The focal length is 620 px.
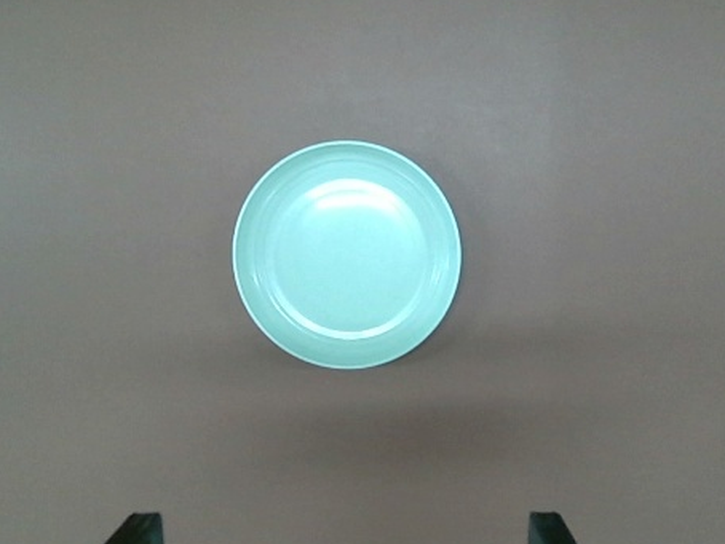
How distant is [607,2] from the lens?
527 millimetres

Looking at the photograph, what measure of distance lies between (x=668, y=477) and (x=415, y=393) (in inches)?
9.73

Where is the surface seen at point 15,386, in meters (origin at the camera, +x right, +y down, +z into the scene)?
(-0.332, 0.111, 0.599)

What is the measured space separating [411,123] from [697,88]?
24.9cm

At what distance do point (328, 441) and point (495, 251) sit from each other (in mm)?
235

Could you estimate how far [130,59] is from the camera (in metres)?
0.564

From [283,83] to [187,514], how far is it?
1.361 ft

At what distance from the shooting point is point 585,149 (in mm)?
538

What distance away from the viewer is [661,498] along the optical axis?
555mm

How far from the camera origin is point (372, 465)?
0.576 meters

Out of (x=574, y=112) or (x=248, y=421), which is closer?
(x=574, y=112)

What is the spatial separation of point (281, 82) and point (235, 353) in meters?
0.249

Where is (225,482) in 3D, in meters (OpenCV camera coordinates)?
(-0.130, 0.202, 0.589)

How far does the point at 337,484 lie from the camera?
0.580 metres

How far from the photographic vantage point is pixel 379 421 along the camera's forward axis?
57.2 cm

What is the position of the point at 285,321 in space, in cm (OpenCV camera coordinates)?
(-6.9, 4.5, 55.8)

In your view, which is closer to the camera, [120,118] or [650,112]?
[650,112]

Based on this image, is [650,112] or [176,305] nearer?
[650,112]

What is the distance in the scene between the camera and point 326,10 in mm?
547

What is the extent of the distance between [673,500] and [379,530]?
0.906 ft

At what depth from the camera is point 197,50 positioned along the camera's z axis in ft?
1.830
